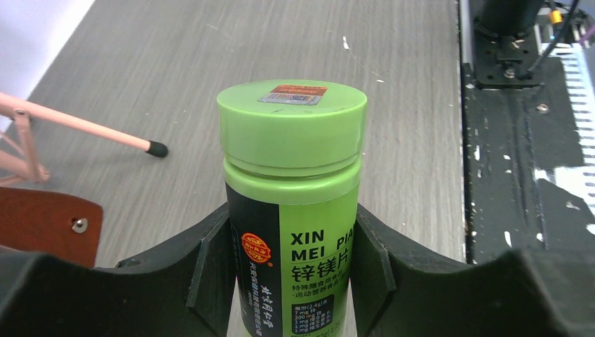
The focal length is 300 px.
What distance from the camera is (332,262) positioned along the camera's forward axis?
0.350 feet

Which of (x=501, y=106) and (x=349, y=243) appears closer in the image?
(x=349, y=243)

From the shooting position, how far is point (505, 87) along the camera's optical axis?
0.357 meters

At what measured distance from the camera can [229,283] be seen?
0.395 feet

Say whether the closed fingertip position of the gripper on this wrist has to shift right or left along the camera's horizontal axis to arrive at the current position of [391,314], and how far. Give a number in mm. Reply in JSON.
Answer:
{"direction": "right", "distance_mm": 27}

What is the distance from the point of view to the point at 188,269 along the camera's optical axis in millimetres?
77

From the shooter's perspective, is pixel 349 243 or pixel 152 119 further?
pixel 152 119

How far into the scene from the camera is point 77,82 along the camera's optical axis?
20.96 inches

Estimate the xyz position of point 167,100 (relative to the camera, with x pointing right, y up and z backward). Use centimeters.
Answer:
(-20.0, 10.7, -46.6)

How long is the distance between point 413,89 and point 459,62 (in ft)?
0.243

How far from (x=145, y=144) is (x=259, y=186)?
1.169ft

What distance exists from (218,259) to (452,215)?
276mm

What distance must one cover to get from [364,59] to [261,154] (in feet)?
1.260

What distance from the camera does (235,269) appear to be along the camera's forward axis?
0.131 m

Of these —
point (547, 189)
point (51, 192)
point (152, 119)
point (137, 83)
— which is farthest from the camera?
point (137, 83)

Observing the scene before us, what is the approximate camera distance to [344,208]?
0.327 ft

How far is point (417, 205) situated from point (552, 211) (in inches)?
4.81

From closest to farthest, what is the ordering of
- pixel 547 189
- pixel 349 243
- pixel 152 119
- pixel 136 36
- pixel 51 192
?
pixel 349 243, pixel 547 189, pixel 51 192, pixel 152 119, pixel 136 36

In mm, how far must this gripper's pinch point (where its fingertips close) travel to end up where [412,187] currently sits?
221

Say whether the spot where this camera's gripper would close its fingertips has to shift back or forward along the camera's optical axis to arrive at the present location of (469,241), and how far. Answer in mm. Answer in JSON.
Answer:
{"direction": "forward", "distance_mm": 146}

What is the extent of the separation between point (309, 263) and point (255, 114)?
0.174 feet

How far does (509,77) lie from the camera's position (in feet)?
1.169

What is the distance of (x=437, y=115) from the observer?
14.27 inches

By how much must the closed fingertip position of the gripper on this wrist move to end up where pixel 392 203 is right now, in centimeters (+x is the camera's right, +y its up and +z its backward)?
(10.6, -1.9, -17.7)

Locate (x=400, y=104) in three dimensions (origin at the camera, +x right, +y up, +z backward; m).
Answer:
(0.129, 0.080, -0.379)

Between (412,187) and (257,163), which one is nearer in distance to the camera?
(257,163)

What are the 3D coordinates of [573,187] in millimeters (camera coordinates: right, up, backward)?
(271, -18, -295)
